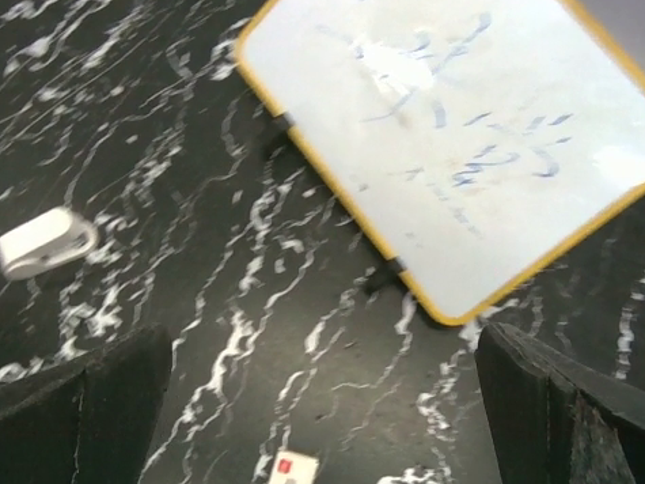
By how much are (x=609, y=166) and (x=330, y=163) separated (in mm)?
202

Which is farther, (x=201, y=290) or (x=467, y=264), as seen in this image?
(x=201, y=290)

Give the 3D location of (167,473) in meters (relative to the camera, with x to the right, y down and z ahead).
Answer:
(-0.111, 0.166, 0.380)

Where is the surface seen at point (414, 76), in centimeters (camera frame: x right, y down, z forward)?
(6.9, -12.3, 40.1)

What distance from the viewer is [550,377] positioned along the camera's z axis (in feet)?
0.321

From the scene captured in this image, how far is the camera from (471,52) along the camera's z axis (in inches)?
15.11

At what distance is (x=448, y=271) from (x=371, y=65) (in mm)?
167

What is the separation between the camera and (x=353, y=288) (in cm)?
43.1

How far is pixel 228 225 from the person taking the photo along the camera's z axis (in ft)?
1.453

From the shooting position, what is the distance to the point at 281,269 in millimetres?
433

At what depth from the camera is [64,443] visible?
0.092 metres

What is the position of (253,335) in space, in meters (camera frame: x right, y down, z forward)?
(-0.053, 0.072, 0.415)

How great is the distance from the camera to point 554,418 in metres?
0.095

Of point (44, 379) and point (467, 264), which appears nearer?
point (44, 379)

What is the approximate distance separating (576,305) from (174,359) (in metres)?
0.329

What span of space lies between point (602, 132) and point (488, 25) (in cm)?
11.0

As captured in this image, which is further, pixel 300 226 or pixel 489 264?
pixel 300 226

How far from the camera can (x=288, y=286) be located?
1.407 ft

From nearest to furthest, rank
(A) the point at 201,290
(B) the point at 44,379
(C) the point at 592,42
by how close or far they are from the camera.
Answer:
(B) the point at 44,379 < (C) the point at 592,42 < (A) the point at 201,290

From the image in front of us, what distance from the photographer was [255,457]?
386 millimetres

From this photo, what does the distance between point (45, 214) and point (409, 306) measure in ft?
0.920

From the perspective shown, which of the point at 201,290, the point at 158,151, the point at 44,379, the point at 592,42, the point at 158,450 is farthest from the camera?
the point at 158,151

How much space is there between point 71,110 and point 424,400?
378mm
